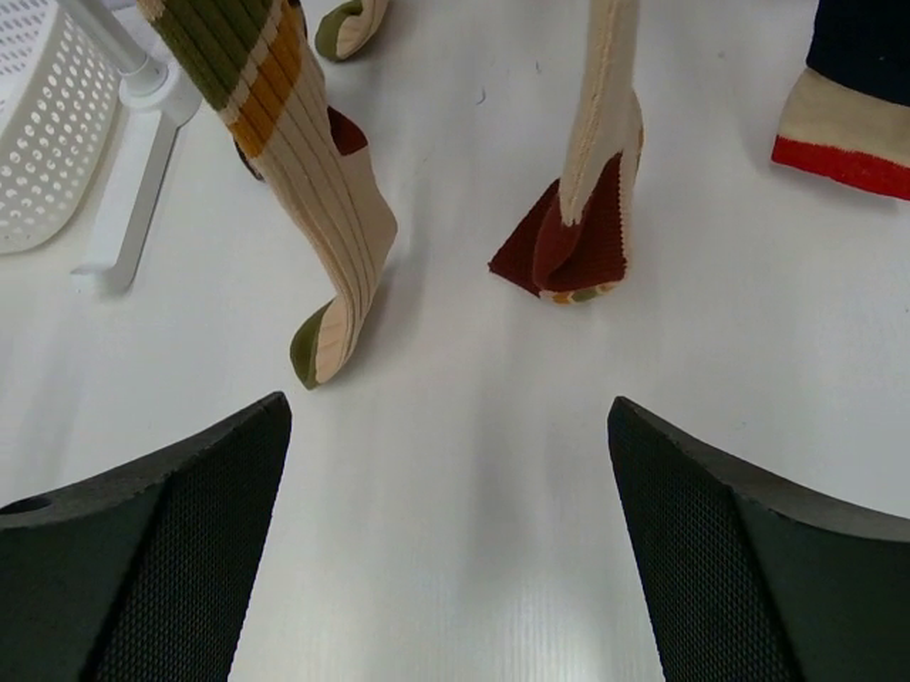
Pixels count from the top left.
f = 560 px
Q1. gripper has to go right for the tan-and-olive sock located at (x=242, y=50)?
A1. No

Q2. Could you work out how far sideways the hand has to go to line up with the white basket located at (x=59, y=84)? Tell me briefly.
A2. Approximately 293mm left.

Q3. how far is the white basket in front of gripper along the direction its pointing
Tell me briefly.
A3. It's 323mm.

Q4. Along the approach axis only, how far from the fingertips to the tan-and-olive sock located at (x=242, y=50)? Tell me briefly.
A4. About 107mm, forward only.

